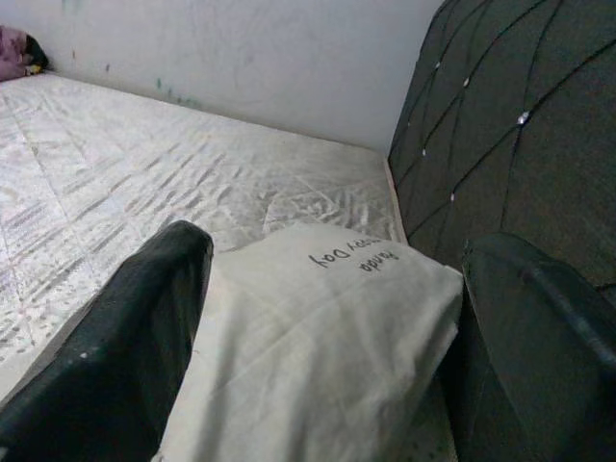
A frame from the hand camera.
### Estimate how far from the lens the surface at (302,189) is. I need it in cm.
100.1 centimetres

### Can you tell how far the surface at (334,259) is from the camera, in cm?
48.5 centimetres

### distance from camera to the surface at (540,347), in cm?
7.2 centimetres

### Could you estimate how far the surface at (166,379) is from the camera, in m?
0.075 metres

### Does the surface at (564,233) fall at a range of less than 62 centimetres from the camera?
yes

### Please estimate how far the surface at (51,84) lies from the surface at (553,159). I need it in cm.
143.7 centimetres

